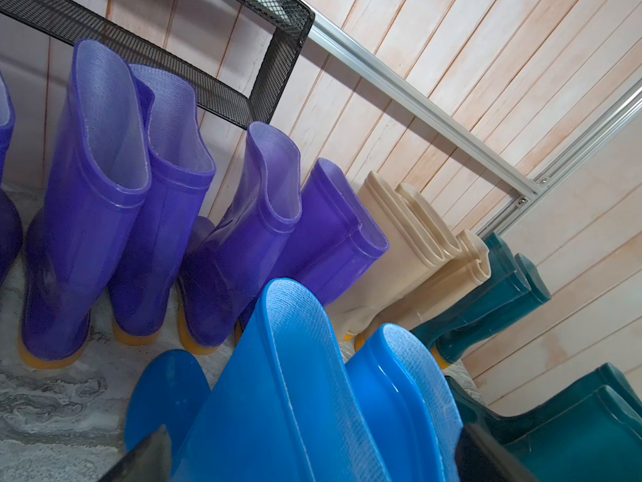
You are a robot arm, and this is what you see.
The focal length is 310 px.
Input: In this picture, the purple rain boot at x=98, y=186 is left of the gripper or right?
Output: left
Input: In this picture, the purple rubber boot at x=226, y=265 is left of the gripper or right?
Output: left
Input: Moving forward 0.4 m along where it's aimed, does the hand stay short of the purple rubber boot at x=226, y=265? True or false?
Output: false
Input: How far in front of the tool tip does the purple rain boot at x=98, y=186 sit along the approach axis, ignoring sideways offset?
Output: Approx. 12.0 cm.
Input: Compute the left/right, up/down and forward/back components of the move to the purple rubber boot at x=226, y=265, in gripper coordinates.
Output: 9.2 cm left, 6.6 cm down, 23.3 cm forward.
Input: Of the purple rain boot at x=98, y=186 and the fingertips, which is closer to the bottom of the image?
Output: The fingertips.
